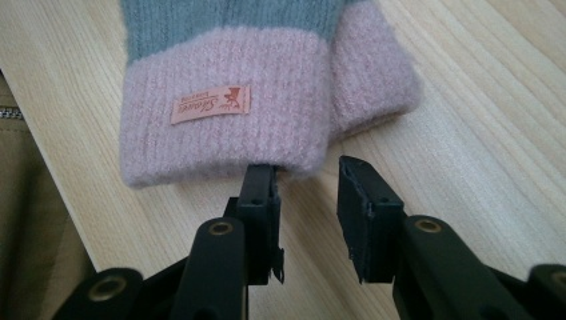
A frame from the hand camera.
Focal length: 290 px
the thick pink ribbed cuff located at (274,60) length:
83 millimeters
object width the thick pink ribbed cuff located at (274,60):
56 millimeters
